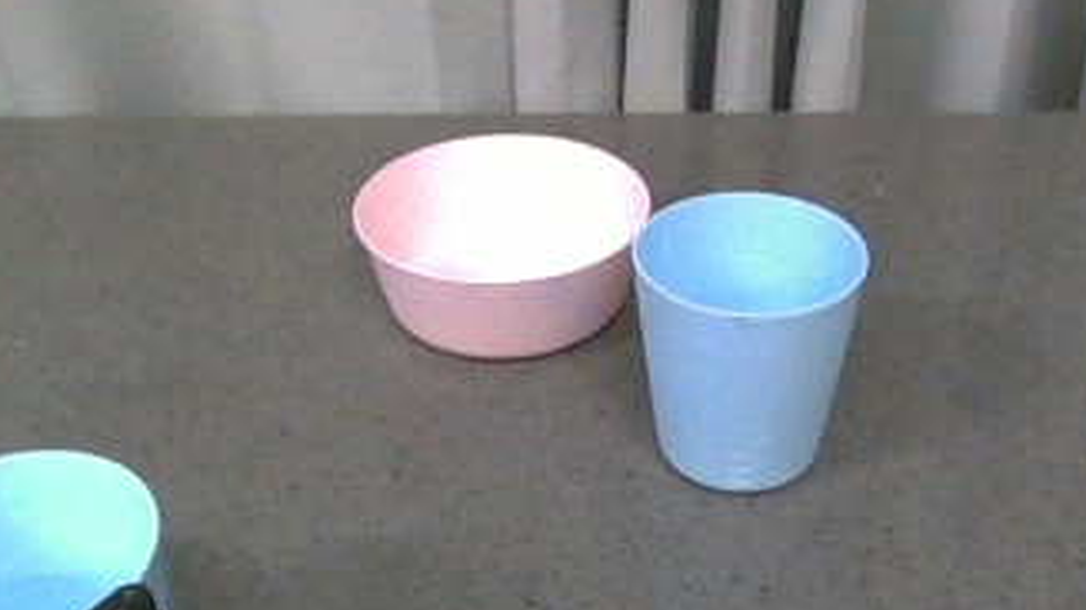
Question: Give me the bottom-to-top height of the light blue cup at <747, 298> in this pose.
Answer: 0.081 metres

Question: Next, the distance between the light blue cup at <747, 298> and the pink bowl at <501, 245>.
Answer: 0.152 metres

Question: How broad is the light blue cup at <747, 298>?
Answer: 0.065 metres

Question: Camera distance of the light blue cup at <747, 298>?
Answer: 0.477 metres

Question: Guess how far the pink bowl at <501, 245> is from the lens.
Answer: 0.591 metres

